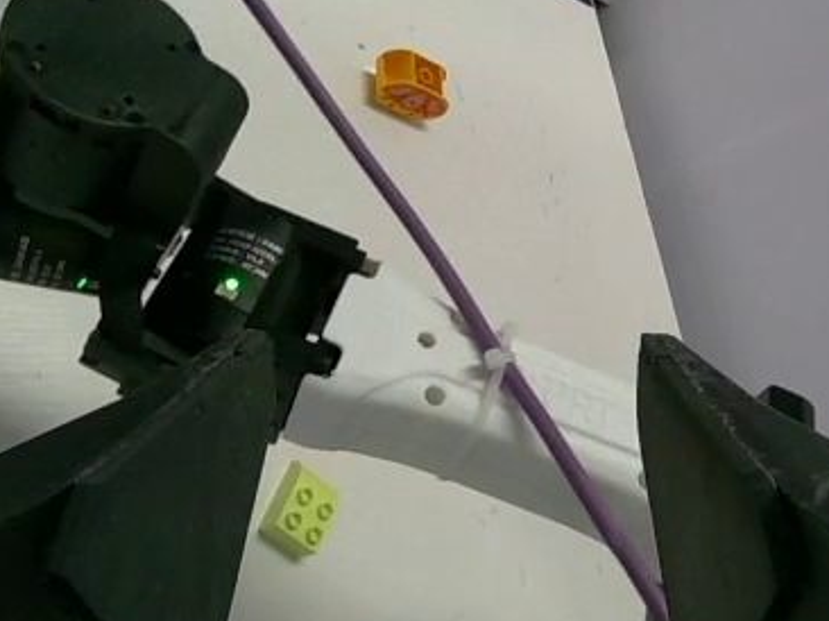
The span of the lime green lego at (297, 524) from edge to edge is 3.7cm.
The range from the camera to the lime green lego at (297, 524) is 50.2cm.
